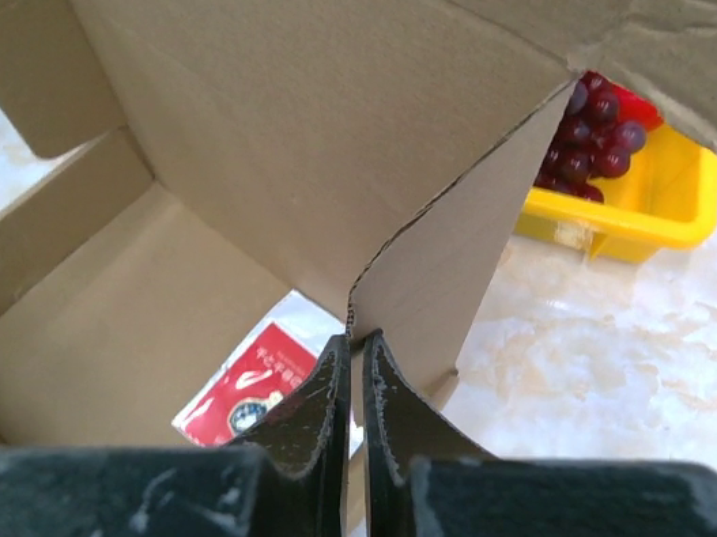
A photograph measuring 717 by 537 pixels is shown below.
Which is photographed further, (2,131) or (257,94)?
(2,131)

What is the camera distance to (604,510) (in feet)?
0.102

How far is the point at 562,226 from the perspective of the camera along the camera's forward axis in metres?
0.321

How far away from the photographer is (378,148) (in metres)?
0.169

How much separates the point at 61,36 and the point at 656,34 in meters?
0.277

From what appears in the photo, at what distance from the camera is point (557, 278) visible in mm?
340

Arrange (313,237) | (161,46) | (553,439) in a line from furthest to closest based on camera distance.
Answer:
(553,439)
(313,237)
(161,46)

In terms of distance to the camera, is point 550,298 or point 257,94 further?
point 550,298

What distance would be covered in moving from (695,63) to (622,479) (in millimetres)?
84

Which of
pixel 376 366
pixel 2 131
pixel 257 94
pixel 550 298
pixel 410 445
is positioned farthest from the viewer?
pixel 2 131

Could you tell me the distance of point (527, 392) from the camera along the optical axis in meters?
0.310

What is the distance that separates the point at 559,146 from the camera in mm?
321

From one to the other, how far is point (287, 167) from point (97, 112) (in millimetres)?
156

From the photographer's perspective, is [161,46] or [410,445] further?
[161,46]

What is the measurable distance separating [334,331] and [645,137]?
0.219 meters

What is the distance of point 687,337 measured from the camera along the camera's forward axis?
31.7 centimetres

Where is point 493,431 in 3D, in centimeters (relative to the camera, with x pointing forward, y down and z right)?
(30.2, 9.4, 7.7)

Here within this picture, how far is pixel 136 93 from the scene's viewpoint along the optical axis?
286mm

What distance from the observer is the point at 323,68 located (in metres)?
0.159

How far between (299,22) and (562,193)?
220mm

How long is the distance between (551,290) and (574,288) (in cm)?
1.5

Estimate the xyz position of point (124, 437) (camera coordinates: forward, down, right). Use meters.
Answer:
(0.309, 0.098, -0.135)

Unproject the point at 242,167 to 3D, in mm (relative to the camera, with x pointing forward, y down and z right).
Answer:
(258, -48, -55)
